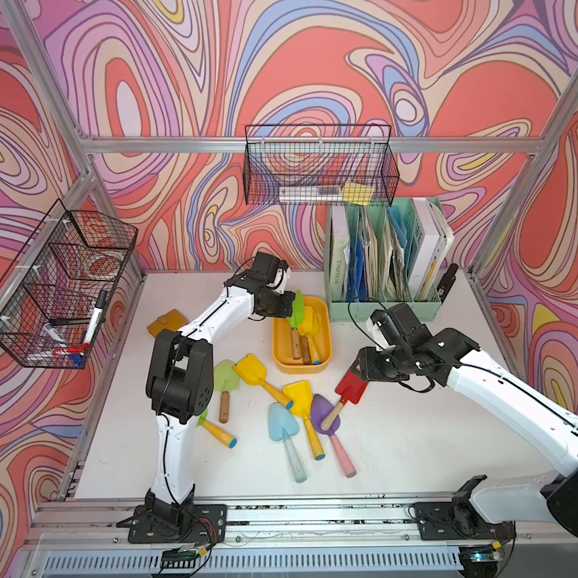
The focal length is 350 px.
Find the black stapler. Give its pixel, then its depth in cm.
(448, 279), 117.1 cm
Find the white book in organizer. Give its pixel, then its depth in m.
(433, 252), 0.987 m
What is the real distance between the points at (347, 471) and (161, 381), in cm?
47.6
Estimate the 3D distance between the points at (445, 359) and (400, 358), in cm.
10.9
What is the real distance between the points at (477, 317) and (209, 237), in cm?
89.6
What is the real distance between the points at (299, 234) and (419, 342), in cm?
66.4
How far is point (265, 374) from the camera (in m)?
0.981
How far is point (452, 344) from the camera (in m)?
0.549
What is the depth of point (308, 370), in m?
0.984
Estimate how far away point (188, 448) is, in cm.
62.5
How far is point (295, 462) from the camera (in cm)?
81.0
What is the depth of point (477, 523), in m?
0.653
